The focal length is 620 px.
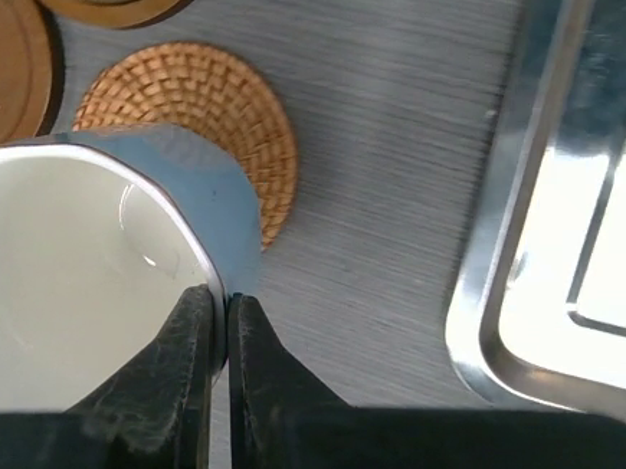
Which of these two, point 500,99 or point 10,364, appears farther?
point 500,99

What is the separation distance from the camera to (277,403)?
0.080 metres

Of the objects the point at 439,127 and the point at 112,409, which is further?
the point at 439,127

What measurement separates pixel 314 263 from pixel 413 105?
7.8 centimetres

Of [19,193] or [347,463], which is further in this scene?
[19,193]

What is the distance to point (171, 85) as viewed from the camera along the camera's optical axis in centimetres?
26.5

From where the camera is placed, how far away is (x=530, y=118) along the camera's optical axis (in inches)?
9.51

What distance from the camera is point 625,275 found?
9.95 inches

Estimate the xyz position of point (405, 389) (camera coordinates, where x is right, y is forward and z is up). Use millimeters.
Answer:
(39, 280, -68)

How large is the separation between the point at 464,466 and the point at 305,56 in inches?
9.46

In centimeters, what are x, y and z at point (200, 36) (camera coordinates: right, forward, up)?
(-4.9, 26.4, 8.5)

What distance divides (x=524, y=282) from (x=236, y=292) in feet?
0.514

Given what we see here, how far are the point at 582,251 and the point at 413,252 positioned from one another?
0.206 feet

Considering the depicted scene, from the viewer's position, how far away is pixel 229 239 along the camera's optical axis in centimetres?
14.9

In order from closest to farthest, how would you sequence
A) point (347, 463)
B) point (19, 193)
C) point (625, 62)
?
point (347, 463), point (19, 193), point (625, 62)

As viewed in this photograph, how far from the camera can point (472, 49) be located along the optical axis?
0.247 metres

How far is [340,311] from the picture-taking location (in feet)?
0.913

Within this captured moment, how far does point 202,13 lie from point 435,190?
0.123 m

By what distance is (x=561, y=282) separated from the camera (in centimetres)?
25.7

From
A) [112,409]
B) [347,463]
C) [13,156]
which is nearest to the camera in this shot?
[347,463]

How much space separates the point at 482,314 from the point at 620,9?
122 mm

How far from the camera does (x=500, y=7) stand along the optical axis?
242mm

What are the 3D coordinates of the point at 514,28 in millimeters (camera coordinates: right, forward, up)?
(74, 243, 77)
